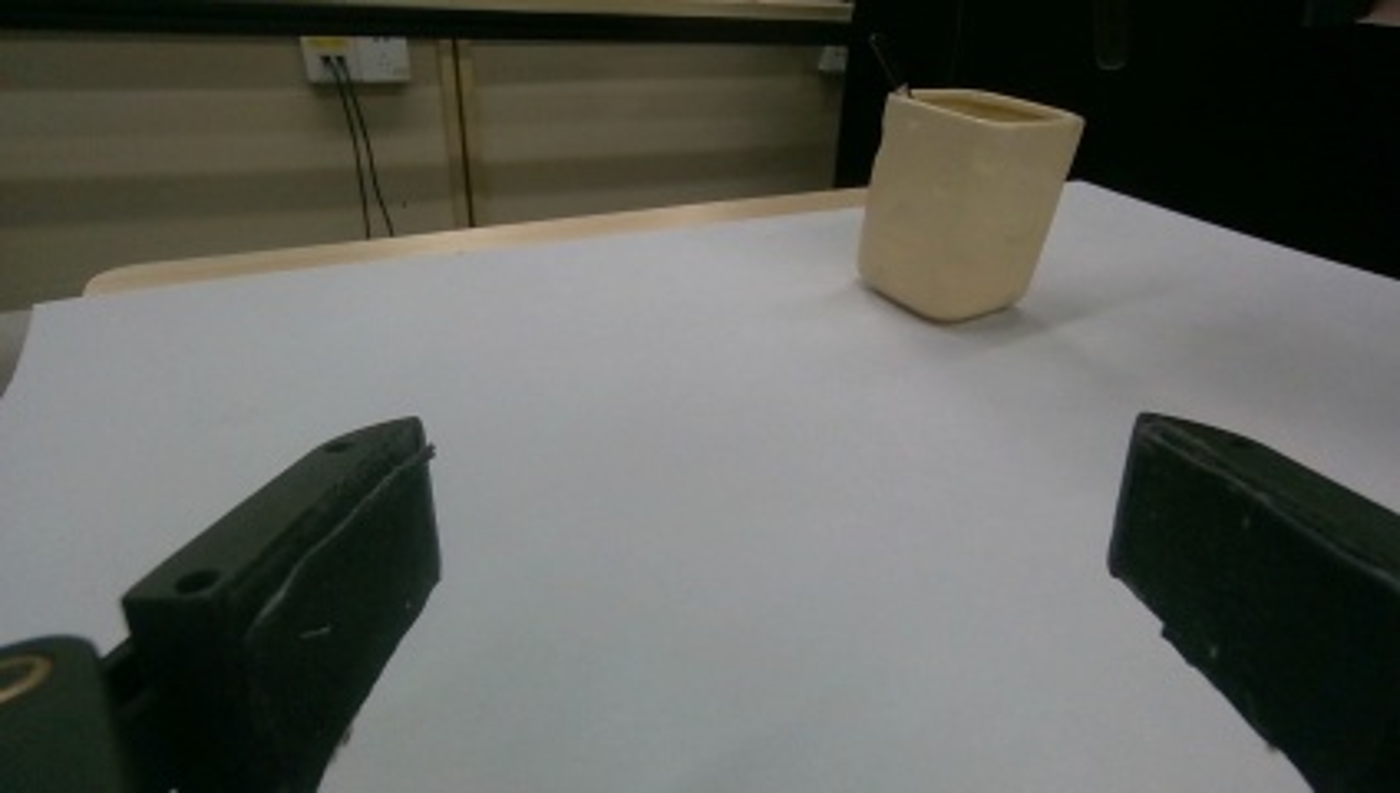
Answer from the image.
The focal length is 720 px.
The real-world width of the cup at (962, 203) is close to 99 mm.
